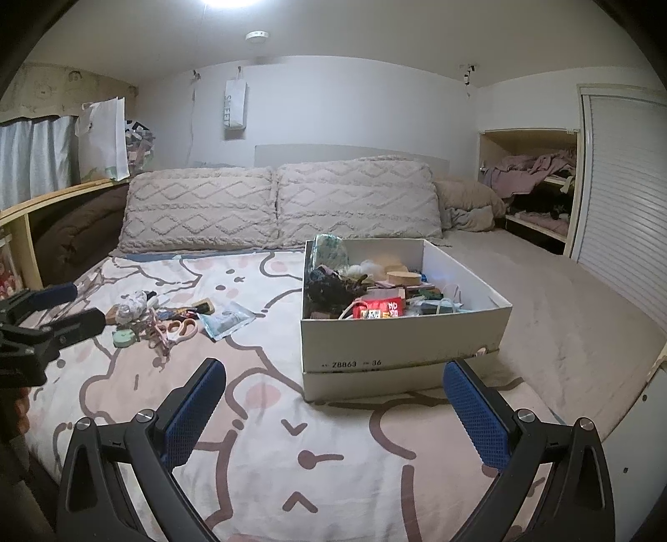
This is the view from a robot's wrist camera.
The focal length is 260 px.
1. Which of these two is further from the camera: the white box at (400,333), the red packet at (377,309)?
The red packet is further away.
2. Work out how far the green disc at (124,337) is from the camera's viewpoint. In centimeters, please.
Approximately 34.1 cm.
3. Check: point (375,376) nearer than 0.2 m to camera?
no
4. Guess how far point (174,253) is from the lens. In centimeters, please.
77.3 cm, roughly.
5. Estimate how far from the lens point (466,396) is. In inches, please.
I'd estimate 3.3 in.
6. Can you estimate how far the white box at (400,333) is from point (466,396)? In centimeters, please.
My estimate is 17.9 cm.
